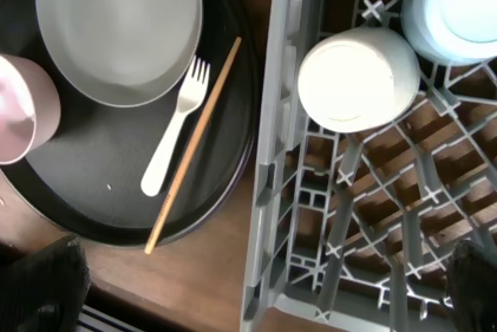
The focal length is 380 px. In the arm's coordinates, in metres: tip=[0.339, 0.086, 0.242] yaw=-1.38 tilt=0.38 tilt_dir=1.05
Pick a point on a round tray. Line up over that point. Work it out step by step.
Round tray: pixel (74, 178)
Where the gripper would land: (338, 134)
Gap right in the picture ≈ -0.313 m
Gap up in the picture ≈ -0.097 m
Picture right, in the arm's axes = (cos(yaw), sin(yaw)) = (cos(-1.38), sin(-1.38)) = (0.190, -0.982)
Picture up, in the arm's axes = (-sin(yaw), cos(yaw)) = (0.982, 0.190)
Move = gap right × picture right + gap up × picture up = -0.313 × (0.190, -0.982) + (-0.097) × (0.982, 0.190) = (-0.155, 0.289) m
Goal = tip + move = (0.339, 0.086) + (-0.155, 0.289) = (0.184, 0.375) m
Length of the move = √((-0.155)² + 0.289²) = 0.328 m
Already lined up (within 0.02 m)? 0.328 ≥ 0.02, so no
